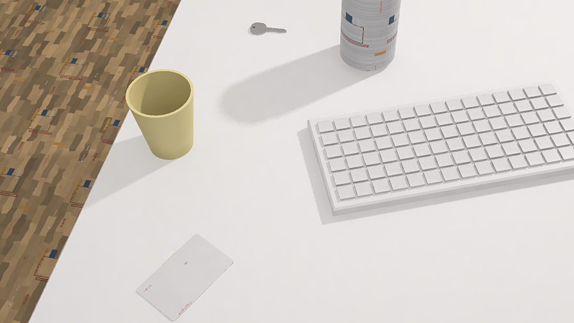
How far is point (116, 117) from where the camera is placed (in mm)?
1724

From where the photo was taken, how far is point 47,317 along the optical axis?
2.257 feet

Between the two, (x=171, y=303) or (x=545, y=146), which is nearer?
(x=171, y=303)

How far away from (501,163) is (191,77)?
384 millimetres

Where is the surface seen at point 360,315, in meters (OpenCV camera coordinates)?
(0.070, 0.146, 0.679)

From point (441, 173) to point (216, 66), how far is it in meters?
0.317

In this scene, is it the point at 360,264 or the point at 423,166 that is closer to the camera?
the point at 360,264

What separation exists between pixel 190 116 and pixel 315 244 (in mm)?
192

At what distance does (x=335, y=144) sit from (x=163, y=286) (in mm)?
243

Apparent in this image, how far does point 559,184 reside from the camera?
76.9cm

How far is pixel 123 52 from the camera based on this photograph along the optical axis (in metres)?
1.869

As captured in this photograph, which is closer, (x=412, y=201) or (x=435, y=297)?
(x=435, y=297)

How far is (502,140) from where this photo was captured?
789mm

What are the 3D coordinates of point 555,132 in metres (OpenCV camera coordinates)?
(0.298, -0.032, 0.795)

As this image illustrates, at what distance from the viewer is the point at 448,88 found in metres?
0.865

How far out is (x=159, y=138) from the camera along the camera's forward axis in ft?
2.526

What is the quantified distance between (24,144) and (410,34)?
3.560 ft

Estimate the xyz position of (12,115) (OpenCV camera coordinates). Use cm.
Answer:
(-66.7, -11.3, 174.0)

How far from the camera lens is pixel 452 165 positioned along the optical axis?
770 millimetres

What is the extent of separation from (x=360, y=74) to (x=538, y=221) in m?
0.279

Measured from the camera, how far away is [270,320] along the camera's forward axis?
67.9 cm
